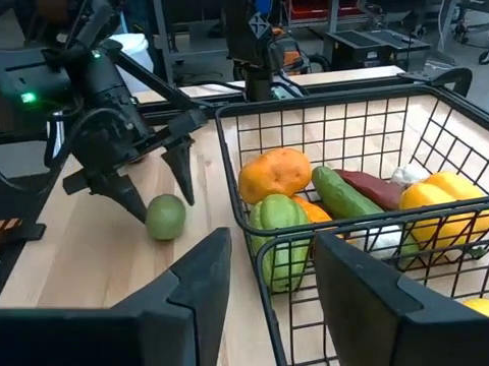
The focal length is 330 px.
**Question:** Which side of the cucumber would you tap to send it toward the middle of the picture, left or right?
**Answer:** right

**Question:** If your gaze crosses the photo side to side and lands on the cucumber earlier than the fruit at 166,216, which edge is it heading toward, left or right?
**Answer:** left

